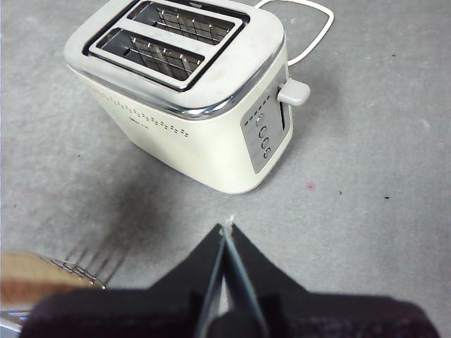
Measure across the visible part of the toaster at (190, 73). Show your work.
Actual size ≈ 28.8 cm
Edge pixels: (88, 19), (292, 128)
Size in pixels = √((292 − 88)² + (128 − 19)²) = 231 px
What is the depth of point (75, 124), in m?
0.574
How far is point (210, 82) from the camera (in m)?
0.295
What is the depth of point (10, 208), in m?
0.510
